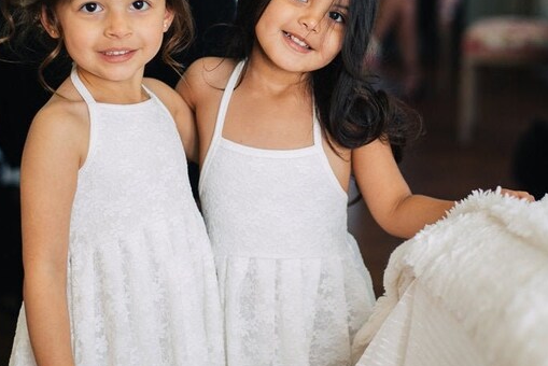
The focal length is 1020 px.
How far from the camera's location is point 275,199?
1539 mm

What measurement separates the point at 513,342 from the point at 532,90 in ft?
19.1

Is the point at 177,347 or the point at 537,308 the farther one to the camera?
the point at 177,347

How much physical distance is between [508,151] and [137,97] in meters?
3.72

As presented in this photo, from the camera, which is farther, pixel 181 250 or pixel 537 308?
pixel 181 250

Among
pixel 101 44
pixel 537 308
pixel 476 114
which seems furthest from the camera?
pixel 476 114

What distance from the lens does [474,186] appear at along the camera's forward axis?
4.24 metres

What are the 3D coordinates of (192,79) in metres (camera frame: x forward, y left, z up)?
(1.59, 0.13, 0.16)

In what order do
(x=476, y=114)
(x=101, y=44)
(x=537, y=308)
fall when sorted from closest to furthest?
(x=537, y=308), (x=101, y=44), (x=476, y=114)

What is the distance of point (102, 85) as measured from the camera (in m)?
1.39

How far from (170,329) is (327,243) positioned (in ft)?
0.98

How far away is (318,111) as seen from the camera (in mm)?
1549

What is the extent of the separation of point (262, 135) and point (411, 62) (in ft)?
16.6

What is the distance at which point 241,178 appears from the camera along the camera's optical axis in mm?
1532

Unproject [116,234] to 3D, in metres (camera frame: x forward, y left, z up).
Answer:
(1.38, 0.21, -0.07)

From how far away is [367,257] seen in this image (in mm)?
3276

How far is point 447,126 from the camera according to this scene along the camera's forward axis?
5.52 metres

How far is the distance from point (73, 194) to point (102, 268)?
0.12m

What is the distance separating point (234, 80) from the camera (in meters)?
1.57

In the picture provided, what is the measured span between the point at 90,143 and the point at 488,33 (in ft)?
13.3

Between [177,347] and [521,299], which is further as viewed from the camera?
[177,347]

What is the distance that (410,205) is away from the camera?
1510mm

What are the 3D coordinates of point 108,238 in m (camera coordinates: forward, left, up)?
(1.38, 0.22, -0.07)
